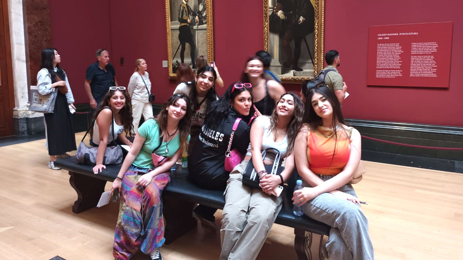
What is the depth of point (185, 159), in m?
4.242
